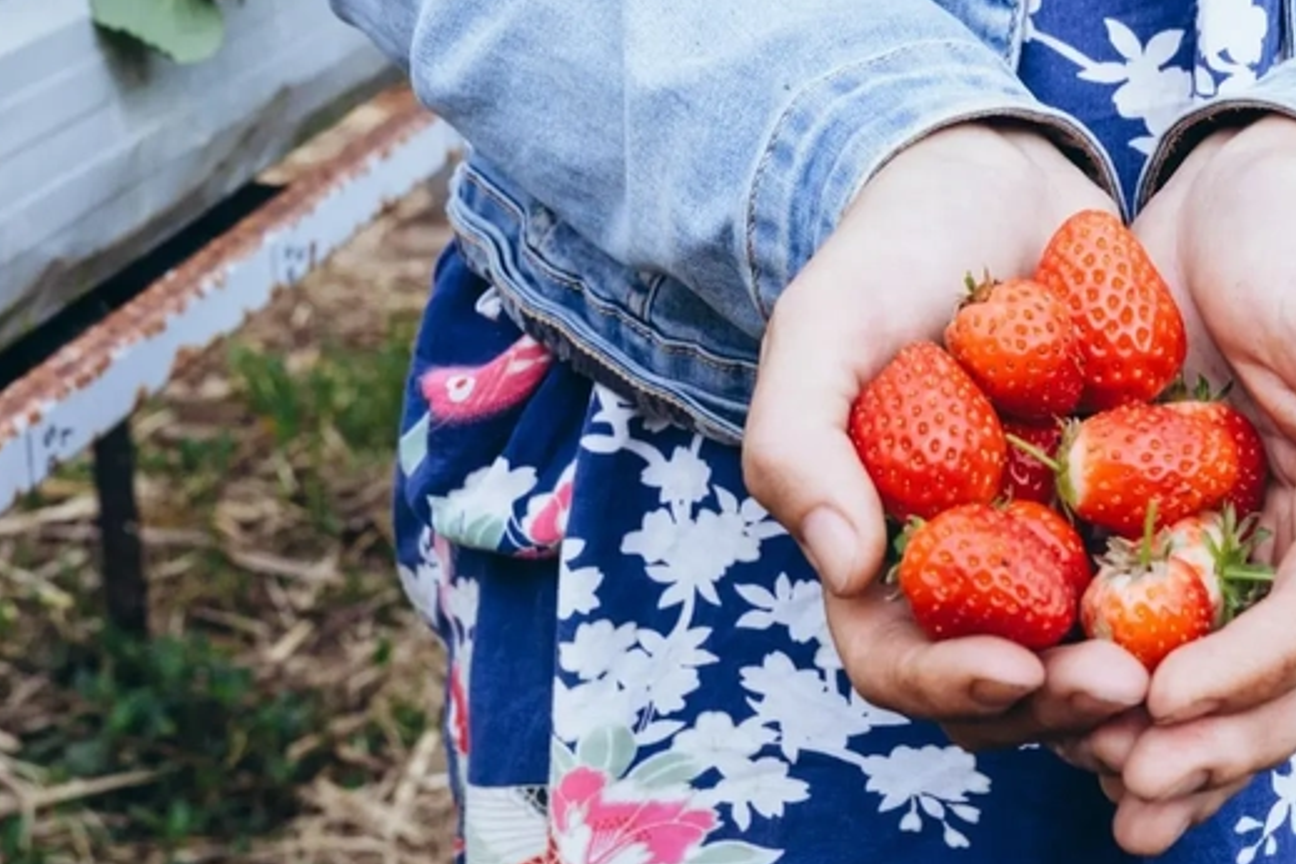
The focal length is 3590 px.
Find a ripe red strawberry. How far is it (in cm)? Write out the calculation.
Pixel: (1114, 308)
Opposite edges: (1077, 213), (1149, 398)
Size in pixels = sqrt((1149 - 1077)**2 + (398 - 213)**2) = 199 px
Physical size ~ 4.3 cm
Distance = focal length * physical size / size in pixels = 3590 * 4.3 / 199 = 77.6 cm
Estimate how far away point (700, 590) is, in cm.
84.1
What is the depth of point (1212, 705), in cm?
69.4
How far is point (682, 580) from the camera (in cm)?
84.1
